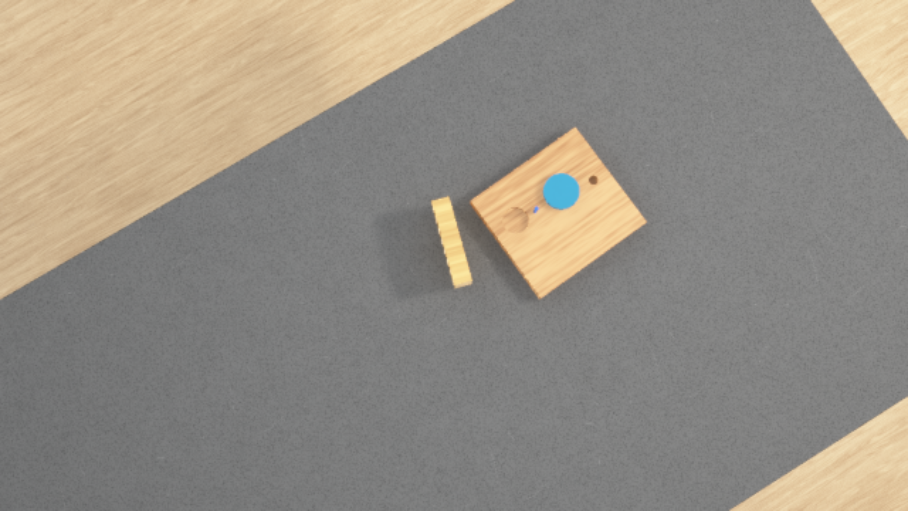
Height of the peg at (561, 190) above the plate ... 8 mm
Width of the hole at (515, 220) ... 34 mm
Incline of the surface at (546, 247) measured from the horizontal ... 0°
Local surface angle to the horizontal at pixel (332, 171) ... 0°
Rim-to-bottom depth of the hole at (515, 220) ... 6 mm
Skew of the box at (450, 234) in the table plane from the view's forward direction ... 13°
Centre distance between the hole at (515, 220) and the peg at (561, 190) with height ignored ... 69 mm
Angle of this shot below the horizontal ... 83°
